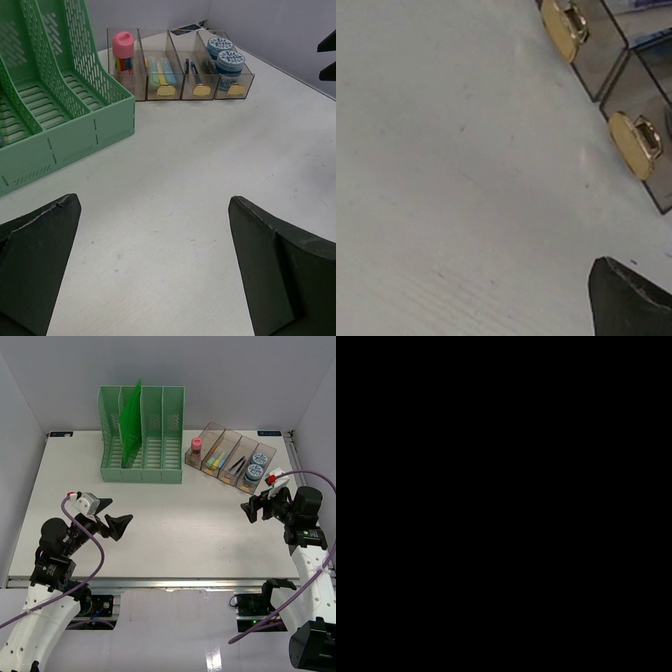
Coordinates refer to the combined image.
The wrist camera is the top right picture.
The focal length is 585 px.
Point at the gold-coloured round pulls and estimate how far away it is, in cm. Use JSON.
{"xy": [564, 25], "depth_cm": 32.9}
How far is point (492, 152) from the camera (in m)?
0.348
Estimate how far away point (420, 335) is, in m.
0.312
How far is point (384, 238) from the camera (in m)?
0.328
